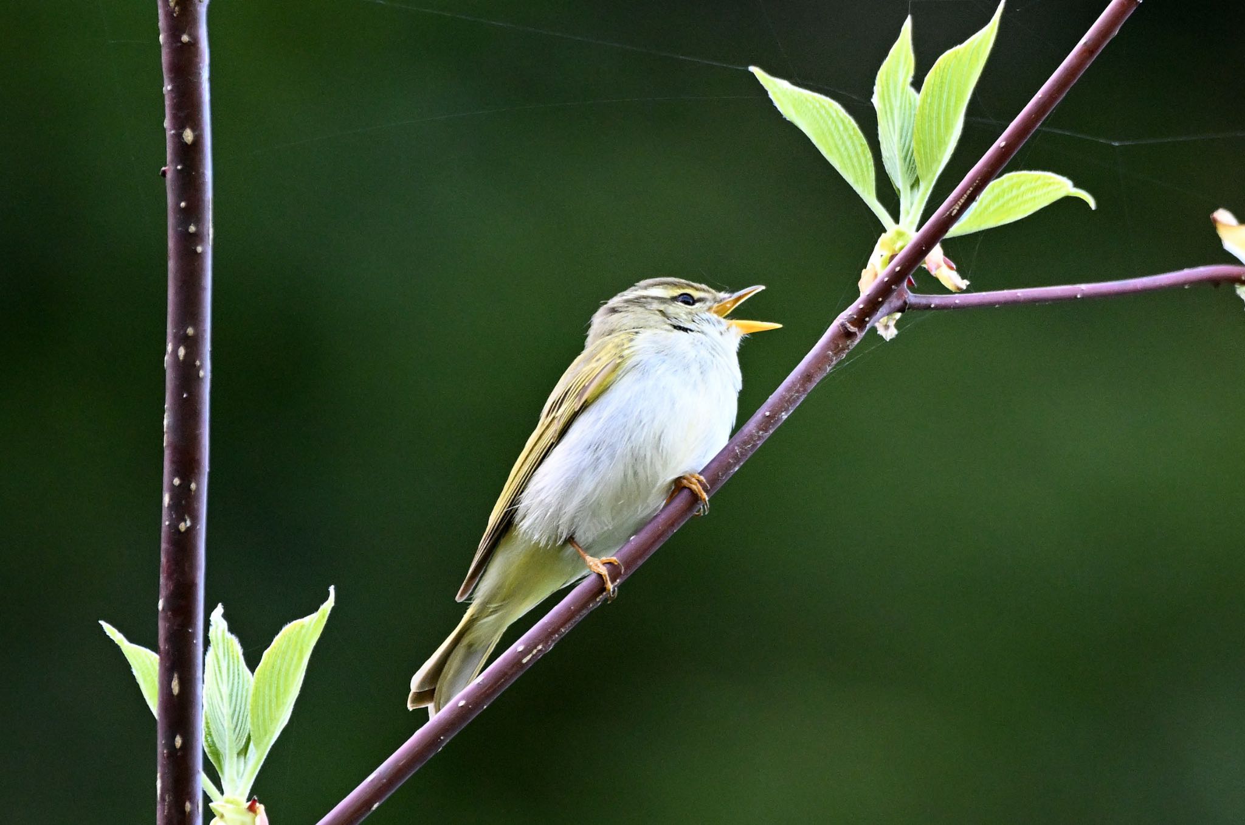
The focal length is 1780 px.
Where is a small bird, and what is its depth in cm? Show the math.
Pixel: (600, 461)
Opposite edges: (413, 708), (742, 289)
Size in the image = √((742 - 413)² + (708 - 289)²) = 533 px
Real size ≈ 10.0 cm
Distance from the camera = focal length · real size / size in the image = 1780 · 10.0 / 533 = 33.4 cm
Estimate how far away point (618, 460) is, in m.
0.328
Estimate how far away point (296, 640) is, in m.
0.223
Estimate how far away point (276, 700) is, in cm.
22.3
